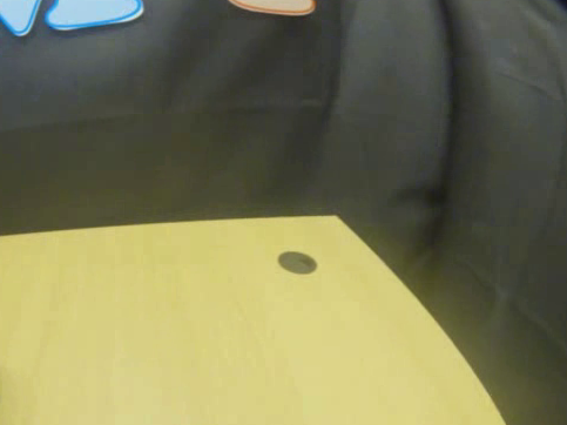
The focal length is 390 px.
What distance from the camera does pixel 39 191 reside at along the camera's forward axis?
541mm

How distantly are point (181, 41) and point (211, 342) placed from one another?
48.5 cm

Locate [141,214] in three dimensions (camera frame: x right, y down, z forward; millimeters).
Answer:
(-242, 1, 615)

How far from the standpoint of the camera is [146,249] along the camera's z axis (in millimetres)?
515

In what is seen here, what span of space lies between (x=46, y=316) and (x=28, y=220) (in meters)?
0.302

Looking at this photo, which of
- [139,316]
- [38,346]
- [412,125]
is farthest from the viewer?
[412,125]

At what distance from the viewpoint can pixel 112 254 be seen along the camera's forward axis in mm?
489

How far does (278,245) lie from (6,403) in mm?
436

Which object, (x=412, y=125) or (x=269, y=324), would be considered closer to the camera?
(x=269, y=324)

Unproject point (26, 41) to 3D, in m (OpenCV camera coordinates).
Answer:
(-0.351, -0.338, 0.444)

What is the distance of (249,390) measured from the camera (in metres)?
0.306

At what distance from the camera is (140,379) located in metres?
0.291

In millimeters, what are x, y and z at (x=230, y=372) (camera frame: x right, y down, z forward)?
(-41, 167, 322)

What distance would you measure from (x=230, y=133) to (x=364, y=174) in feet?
0.858

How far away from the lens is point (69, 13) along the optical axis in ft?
1.465

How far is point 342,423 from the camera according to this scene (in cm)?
28.6

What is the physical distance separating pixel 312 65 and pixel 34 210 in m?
0.563

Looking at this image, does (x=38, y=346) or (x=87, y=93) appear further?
(x=87, y=93)

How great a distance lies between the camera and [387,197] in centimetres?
73.4

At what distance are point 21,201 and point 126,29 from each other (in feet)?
1.257

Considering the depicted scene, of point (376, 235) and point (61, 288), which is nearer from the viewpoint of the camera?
point (61, 288)

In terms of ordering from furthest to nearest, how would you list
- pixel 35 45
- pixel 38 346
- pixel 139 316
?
pixel 35 45
pixel 139 316
pixel 38 346

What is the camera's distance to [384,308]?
0.460 metres
